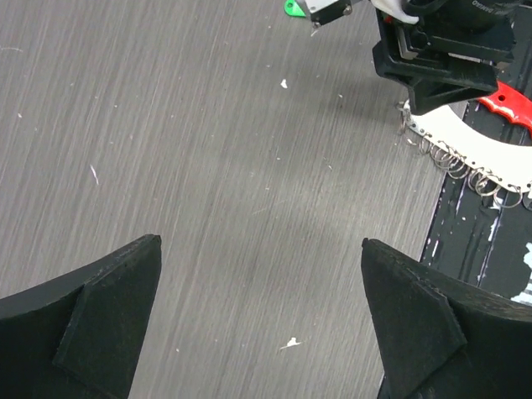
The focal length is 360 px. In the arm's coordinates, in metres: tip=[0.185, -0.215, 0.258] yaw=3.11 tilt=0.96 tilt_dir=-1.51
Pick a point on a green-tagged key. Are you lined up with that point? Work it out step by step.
Green-tagged key: at (294, 12)
Where the gripper would land if lowered straight down: (293, 235)
Offset right in the image ≈ 0.003 m
Offset up in the image ≈ 0.246 m
Image right, in the arm's axes = (cos(yaw), sin(yaw)) = (cos(3.11), sin(3.11)) = (-1.000, 0.032)
Image up, in the arm's axes = (-sin(yaw), cos(yaw)) = (-0.032, -1.000)
Move = offset right × image right + offset up × image up = 0.003 × (-1.000, 0.032) + 0.246 × (-0.032, -1.000) = (-0.011, -0.246) m
Target = tip + move = (0.185, -0.215) + (-0.011, -0.246) = (0.174, -0.461) m
Length of the move = √((-0.011)² + (-0.246)²) = 0.246 m
Lined up (within 0.02 m)? 0.246 ≥ 0.02, so no
